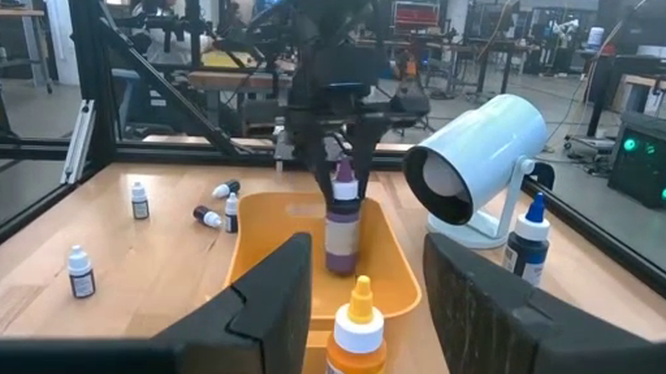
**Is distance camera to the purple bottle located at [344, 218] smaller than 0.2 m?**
No

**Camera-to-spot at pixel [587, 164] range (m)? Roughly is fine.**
Relative to the camera, the spot at pixel [587, 164] sits at a depth of 3.90 m.

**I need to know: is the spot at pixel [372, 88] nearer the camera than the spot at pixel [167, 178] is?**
Yes

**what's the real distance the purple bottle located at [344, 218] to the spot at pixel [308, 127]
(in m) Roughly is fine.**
In the real scene, the purple bottle located at [344, 218] and the spot at pixel [308, 127] are separated by 0.09 m, point to point.

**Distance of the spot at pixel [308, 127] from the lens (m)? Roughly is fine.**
The spot at pixel [308, 127] appears at a camera distance of 0.39 m.

